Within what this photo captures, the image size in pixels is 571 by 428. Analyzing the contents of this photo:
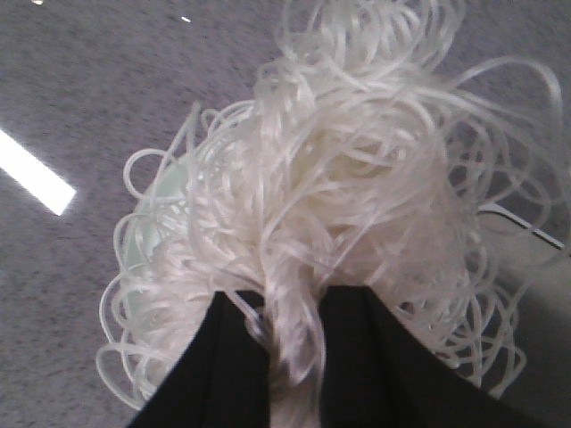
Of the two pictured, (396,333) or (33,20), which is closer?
(396,333)

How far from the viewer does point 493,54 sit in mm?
320

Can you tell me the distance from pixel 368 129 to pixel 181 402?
9.6 centimetres

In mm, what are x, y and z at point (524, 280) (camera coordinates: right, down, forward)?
(142, 45, 260)

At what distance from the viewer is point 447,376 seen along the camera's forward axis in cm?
7.4

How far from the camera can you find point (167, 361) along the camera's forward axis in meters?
0.165

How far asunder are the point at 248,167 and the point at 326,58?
4.4 cm

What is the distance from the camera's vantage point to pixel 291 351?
0.317ft

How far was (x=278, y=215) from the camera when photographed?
0.125 m

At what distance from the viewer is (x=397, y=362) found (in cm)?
7.7

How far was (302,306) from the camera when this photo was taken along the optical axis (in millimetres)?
101

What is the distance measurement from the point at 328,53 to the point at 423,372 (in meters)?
0.103

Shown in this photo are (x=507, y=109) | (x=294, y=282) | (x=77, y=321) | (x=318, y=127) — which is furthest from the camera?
(x=77, y=321)

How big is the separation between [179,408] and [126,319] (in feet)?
0.904

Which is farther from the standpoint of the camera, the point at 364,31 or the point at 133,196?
the point at 133,196

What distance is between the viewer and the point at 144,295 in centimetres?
17.1

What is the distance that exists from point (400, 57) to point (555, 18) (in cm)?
25.0

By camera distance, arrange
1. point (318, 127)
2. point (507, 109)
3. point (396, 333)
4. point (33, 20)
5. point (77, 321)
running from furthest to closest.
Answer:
point (33, 20) > point (77, 321) > point (507, 109) > point (318, 127) > point (396, 333)

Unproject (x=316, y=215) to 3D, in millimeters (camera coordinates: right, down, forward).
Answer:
(10, 3, 126)

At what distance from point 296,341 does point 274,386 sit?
0.011 m

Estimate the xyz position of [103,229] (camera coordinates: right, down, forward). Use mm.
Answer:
(-143, 21, 350)

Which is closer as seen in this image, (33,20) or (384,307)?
(384,307)

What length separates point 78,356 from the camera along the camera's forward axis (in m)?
0.328
